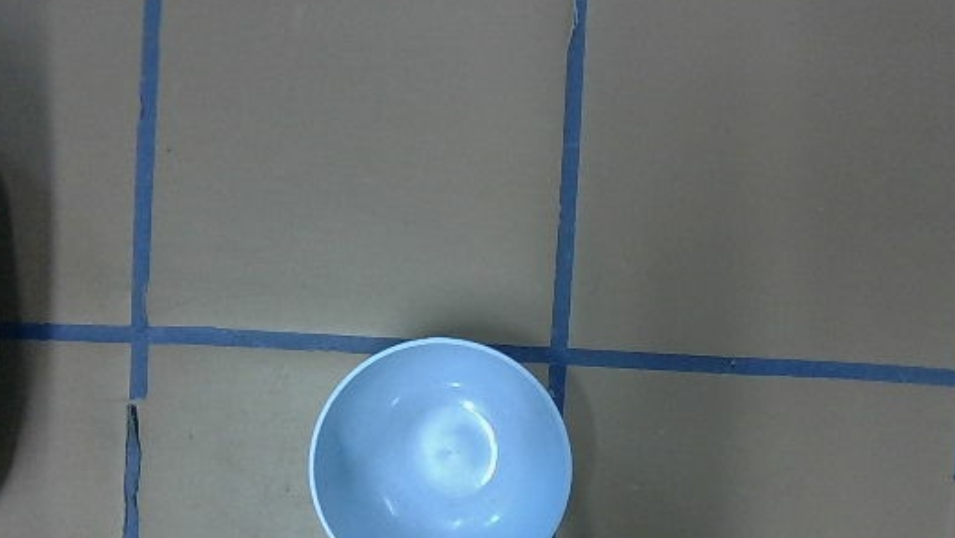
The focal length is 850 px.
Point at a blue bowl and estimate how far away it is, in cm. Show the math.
Position in the image: (441, 458)
Opposite edges: (310, 467), (571, 467)
Size in the image = 571 − 310 = 261 px
Real size ≈ 13.8 cm
Depth = focal length × real size / size in the image = 850 × 13.8 / 261 = 44.9 cm
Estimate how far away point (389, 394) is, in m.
0.470
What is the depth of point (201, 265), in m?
0.491
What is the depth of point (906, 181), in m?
0.488
